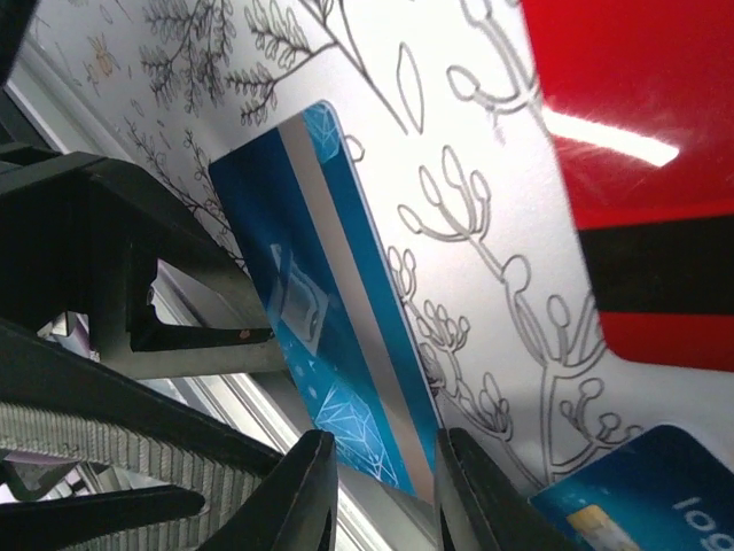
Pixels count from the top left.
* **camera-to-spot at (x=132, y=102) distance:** 142 mm
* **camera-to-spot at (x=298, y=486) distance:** 69 mm
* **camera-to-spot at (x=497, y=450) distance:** 86 mm
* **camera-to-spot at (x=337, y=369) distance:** 114 mm
